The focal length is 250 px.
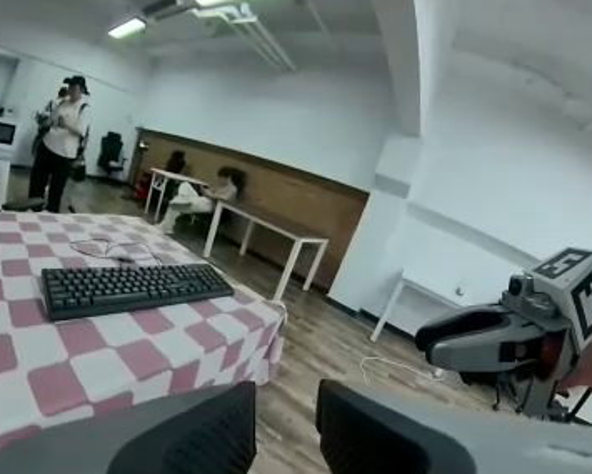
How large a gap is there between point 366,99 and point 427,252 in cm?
207.3

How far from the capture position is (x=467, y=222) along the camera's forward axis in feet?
8.207

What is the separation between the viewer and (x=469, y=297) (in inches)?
98.63

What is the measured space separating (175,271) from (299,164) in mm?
3055

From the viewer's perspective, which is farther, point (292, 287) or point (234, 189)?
point (234, 189)

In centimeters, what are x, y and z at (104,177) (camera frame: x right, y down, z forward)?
(-470.3, -152.8, 531.0)

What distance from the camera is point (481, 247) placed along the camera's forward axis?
8.068ft

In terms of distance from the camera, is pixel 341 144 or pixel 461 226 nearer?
pixel 461 226

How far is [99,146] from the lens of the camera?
4942 mm

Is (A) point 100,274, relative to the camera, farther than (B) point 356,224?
No

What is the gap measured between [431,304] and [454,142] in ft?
6.145

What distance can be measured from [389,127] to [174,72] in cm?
476.5

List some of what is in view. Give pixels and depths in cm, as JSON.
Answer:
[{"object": "keyboard", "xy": [134, 284], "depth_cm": 48.6}]

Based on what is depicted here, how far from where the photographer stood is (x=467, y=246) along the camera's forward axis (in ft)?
8.273

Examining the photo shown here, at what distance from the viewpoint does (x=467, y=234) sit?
99.22 inches

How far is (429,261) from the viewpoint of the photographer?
270.4cm

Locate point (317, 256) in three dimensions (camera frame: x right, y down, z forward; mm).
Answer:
(269, 238, 3123)

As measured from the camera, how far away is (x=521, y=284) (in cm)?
19.6
